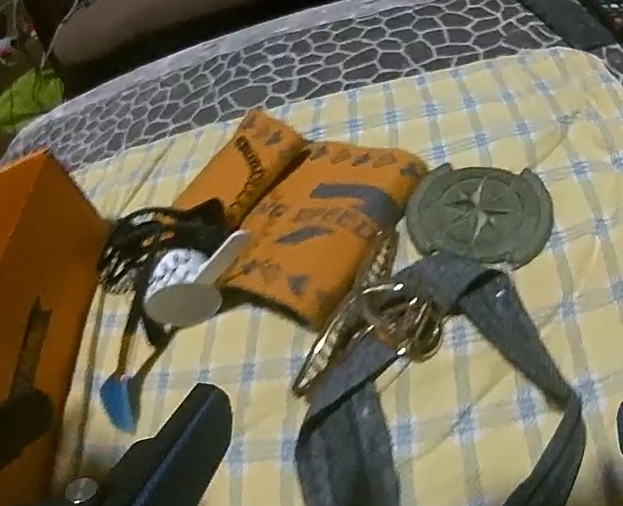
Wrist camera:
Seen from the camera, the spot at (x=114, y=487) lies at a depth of 3.0 in.
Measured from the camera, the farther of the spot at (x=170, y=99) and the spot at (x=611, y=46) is the spot at (x=170, y=99).
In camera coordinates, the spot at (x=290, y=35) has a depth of 19.7 in.
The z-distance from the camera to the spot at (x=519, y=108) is 12.1 in.
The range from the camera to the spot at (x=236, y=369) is 10.4 in.
